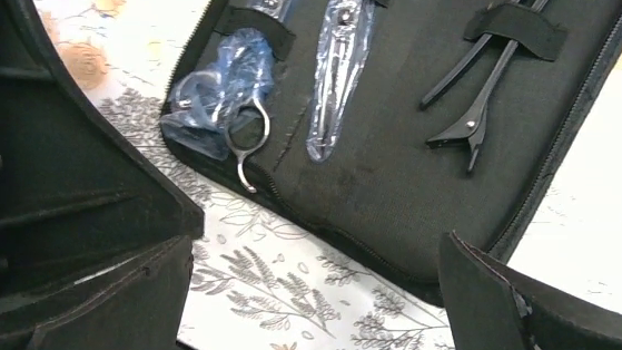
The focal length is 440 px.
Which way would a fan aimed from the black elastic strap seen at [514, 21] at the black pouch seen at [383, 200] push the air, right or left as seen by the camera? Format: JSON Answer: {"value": "left"}
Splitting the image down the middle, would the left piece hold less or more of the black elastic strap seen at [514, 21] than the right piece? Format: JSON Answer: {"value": "less"}
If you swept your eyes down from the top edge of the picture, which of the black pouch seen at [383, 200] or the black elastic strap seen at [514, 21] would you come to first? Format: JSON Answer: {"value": "the black elastic strap"}
